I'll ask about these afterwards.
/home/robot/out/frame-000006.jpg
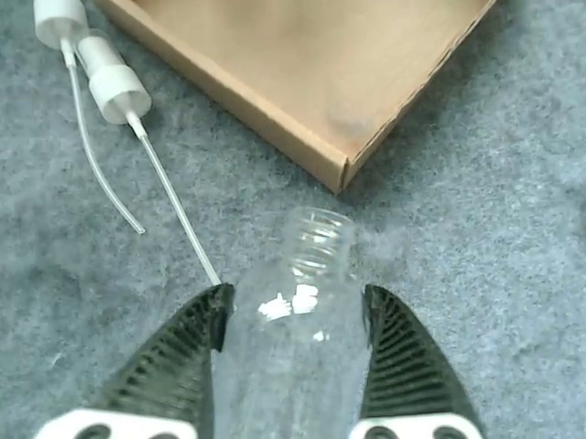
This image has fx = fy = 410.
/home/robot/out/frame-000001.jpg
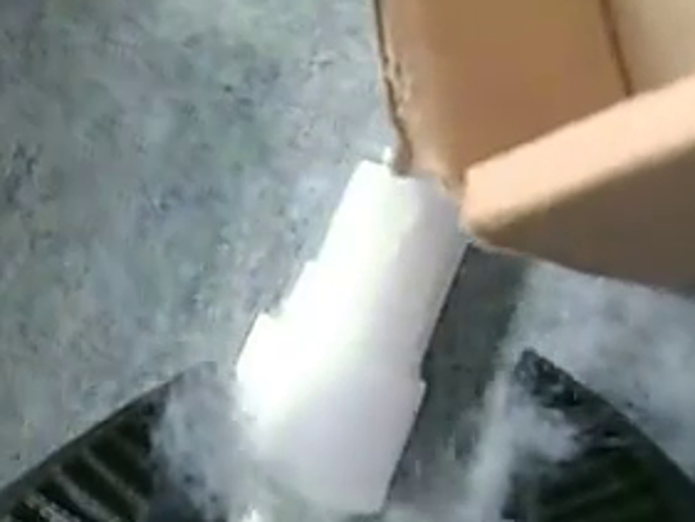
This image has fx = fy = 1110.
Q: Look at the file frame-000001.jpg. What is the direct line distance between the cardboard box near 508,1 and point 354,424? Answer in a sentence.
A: The distance is about 5 cm.
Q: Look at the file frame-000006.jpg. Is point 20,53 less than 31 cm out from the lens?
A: Yes.
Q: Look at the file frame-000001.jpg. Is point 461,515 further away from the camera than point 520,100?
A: Yes.
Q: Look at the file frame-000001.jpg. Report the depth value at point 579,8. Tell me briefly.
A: 13 cm from the camera.
